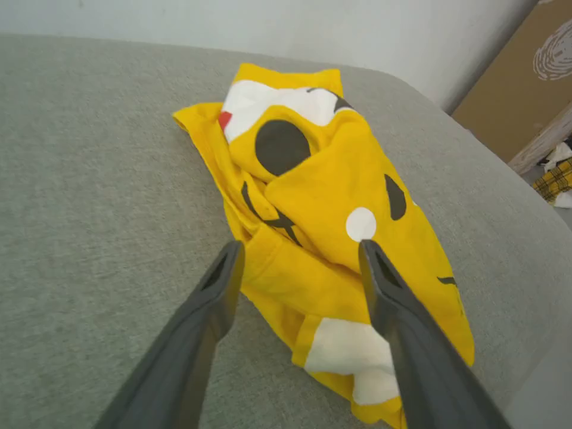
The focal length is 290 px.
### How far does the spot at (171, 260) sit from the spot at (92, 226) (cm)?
My estimate is 4.4 cm.

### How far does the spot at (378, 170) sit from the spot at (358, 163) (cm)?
My estimate is 1.5 cm.

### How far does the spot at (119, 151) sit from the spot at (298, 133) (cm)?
My estimate is 12.2 cm.

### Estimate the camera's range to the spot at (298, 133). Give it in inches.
Looks like 6.3 in.

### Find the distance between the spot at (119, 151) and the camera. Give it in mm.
199 mm, roughly.

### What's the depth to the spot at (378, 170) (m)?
0.162 m or so.

